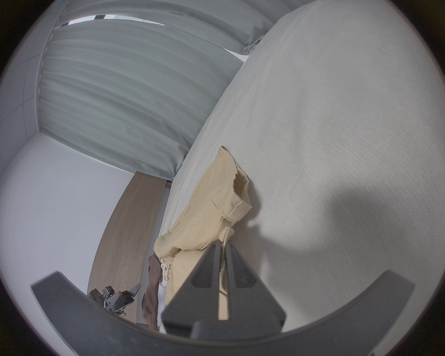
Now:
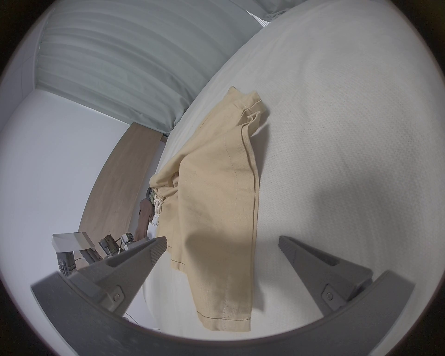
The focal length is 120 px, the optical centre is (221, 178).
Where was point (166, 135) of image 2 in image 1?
[170, 181]
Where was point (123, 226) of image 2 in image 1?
[134, 278]
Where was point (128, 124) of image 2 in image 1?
[132, 174]
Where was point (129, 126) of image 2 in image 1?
[133, 175]
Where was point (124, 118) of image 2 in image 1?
[128, 168]
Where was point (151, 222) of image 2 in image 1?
[160, 284]
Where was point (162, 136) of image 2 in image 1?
[166, 182]
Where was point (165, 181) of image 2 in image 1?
[168, 256]
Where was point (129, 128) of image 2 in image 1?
[134, 178]
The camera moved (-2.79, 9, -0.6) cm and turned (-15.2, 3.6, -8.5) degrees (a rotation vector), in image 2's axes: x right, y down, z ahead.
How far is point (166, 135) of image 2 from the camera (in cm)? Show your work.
Same point in image 1: (170, 181)
Lens distortion: too large to triangulate
Depth by eye: about 132.2 cm
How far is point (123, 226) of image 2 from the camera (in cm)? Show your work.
Same point in image 1: (134, 278)
Lens distortion: too large to triangulate
Depth by eye: about 72.1 cm
